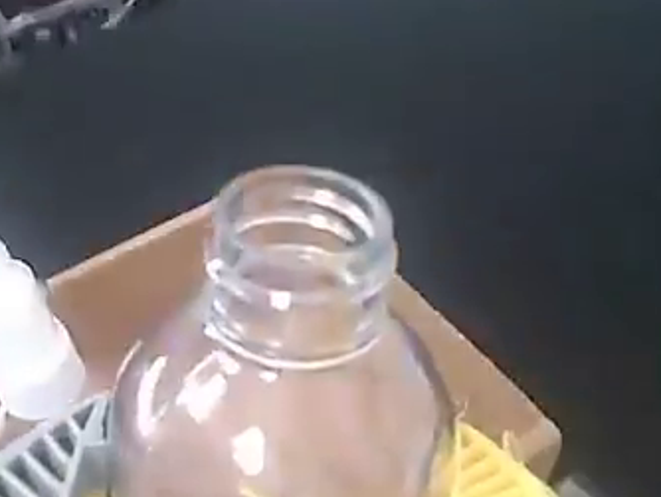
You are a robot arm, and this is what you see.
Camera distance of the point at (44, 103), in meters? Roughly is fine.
0.49 m
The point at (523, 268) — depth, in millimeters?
406 mm
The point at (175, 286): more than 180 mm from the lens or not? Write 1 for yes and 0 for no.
1
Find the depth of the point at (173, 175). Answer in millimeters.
449 mm
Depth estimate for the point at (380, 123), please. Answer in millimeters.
474 mm
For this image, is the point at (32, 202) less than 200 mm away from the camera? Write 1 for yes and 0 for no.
0
